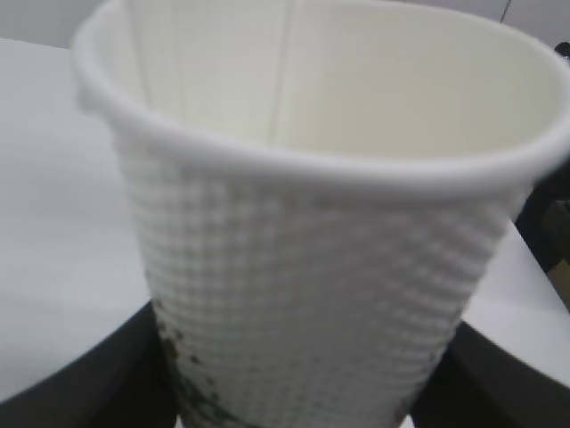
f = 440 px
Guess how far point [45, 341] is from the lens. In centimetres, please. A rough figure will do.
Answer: 19
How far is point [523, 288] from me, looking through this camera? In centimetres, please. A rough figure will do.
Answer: 28
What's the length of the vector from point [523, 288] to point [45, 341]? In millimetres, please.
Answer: 268
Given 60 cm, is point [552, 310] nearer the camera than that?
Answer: yes
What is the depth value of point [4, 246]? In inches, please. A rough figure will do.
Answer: 9
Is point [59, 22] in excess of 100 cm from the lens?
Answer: no
